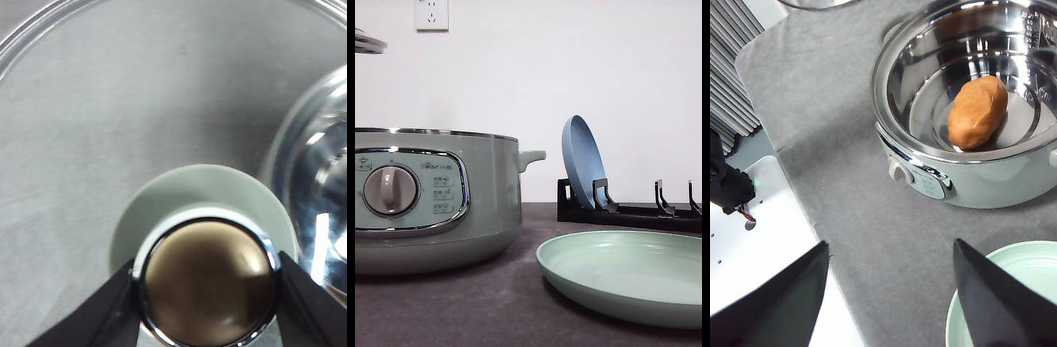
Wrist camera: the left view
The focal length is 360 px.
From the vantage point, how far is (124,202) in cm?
45.3

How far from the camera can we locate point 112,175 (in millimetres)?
462

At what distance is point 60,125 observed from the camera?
1.603 feet

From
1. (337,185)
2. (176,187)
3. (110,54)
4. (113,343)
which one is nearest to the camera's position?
(113,343)

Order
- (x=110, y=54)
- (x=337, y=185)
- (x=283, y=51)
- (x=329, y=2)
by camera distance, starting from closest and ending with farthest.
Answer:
(x=329, y=2) → (x=337, y=185) → (x=283, y=51) → (x=110, y=54)

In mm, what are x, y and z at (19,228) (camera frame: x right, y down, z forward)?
(-189, 69, 472)

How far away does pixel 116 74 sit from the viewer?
0.49 meters

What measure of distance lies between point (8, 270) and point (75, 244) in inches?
3.47

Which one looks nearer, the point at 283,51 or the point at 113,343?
the point at 113,343

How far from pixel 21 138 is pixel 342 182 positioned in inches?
15.59

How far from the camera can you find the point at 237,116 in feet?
1.45

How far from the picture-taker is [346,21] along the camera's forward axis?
15.1cm

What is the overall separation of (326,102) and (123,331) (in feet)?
0.91

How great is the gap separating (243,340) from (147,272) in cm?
3.4

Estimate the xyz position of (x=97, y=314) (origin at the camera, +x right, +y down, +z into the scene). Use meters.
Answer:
(-0.018, 0.033, 0.088)

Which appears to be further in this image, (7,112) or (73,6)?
(7,112)

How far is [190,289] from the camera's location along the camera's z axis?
102mm

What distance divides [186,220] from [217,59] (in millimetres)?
395

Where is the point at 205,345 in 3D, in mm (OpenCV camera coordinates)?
(9, 49, 102)

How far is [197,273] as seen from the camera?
0.334ft

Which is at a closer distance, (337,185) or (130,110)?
(337,185)

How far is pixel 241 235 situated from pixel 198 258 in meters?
0.01

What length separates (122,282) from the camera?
10.5 cm
